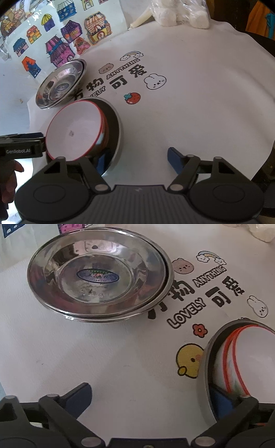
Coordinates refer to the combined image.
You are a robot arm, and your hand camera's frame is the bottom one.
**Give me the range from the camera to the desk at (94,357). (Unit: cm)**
18.3 centimeters.

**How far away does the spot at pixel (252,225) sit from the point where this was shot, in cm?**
38.3 centimeters.

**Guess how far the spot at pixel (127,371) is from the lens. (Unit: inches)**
7.1 inches.

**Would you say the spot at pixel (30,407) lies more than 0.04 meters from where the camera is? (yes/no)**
Yes.

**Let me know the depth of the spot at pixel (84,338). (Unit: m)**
0.191 meters.

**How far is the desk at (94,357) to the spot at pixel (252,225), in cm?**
50.1 centimeters.

